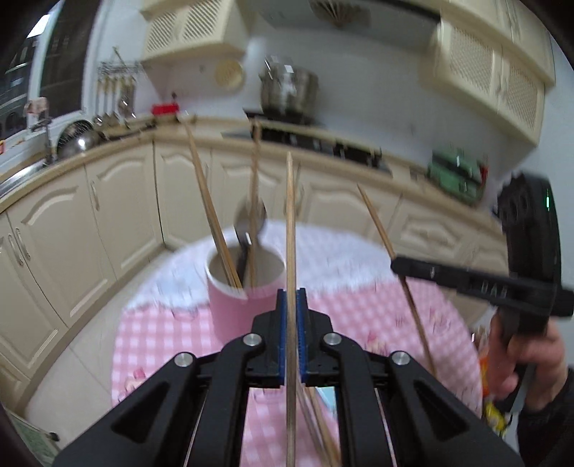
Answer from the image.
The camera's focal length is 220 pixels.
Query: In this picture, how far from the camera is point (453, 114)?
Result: 88.7 centimetres
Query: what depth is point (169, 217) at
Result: 118.4 centimetres
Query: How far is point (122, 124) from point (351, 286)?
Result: 175.0 centimetres
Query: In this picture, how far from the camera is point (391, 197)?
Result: 76.2 centimetres
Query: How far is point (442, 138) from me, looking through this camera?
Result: 99.9 centimetres
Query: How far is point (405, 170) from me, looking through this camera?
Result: 100.6 centimetres
